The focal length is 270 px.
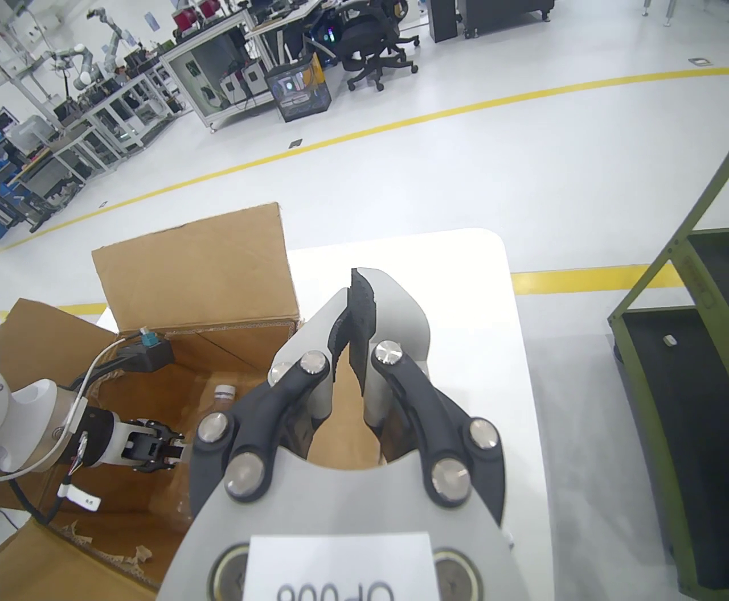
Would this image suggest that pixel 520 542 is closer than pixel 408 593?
No

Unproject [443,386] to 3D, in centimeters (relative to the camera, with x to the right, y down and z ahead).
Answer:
(11.8, 12.1, 35.4)

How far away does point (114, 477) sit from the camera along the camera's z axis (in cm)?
35.3

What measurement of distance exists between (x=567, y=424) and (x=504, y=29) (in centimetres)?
343.9

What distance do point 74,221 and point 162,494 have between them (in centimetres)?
445.7

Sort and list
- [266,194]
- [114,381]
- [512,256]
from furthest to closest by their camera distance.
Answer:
[266,194] → [512,256] → [114,381]

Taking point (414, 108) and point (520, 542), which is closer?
point (520, 542)

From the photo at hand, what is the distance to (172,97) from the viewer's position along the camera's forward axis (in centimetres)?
439.1

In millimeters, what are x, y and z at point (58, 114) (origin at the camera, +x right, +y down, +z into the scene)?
(-4332, -2663, 3638)

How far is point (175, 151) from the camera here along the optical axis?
3.355 metres

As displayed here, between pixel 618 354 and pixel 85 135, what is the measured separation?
596.0 cm

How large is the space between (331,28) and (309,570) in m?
4.119

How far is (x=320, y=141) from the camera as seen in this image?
7.240ft

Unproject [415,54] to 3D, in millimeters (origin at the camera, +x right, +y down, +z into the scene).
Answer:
(644, -2440, 2640)

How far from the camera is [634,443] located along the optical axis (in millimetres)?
659

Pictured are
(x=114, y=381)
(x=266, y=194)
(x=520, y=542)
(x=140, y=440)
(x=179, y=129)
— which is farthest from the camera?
(x=179, y=129)

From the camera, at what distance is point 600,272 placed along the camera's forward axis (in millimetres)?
936

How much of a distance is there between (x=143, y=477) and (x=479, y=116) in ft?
7.364

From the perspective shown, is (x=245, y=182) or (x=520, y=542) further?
(x=245, y=182)

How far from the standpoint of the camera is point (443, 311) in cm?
40.9

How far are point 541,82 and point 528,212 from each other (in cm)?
129.2

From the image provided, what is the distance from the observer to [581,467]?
67.4 cm

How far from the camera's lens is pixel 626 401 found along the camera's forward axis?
715 millimetres
